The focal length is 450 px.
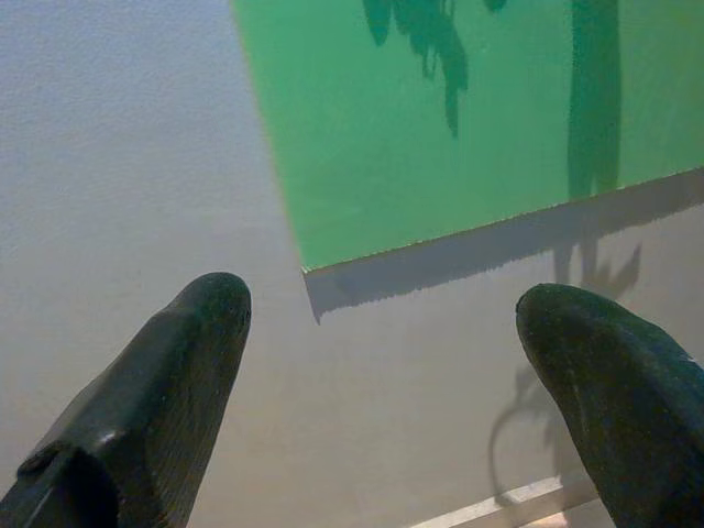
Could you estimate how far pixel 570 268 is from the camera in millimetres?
423

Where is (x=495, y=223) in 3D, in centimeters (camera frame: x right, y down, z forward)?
(11.4, -3.2, 36.7)

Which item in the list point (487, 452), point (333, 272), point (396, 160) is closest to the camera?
point (396, 160)

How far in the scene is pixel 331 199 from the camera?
1.002ft

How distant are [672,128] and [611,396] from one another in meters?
0.357

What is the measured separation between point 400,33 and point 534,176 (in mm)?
149

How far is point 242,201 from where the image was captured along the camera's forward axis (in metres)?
0.303

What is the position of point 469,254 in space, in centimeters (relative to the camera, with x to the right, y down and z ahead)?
(9.5, -0.7, 37.9)

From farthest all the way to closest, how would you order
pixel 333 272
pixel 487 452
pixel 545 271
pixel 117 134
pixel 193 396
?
pixel 487 452 → pixel 545 271 → pixel 333 272 → pixel 117 134 → pixel 193 396

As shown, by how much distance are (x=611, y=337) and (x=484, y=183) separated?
26.9cm

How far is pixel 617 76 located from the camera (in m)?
0.306

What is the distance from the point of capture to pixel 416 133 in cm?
29.3

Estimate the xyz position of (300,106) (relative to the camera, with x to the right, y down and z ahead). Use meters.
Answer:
(-0.033, -0.094, 0.268)

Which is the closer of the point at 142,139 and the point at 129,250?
the point at 142,139

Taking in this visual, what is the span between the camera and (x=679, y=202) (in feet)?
1.342

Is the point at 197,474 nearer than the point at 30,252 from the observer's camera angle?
Yes

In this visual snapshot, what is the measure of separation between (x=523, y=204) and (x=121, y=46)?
0.936 ft

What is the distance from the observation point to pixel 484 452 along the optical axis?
1.914 ft

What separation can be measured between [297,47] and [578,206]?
0.267m

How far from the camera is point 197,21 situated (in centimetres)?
24.0

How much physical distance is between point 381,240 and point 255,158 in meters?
0.107

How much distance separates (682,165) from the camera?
14.24 inches

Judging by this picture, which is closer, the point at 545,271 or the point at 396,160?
the point at 396,160
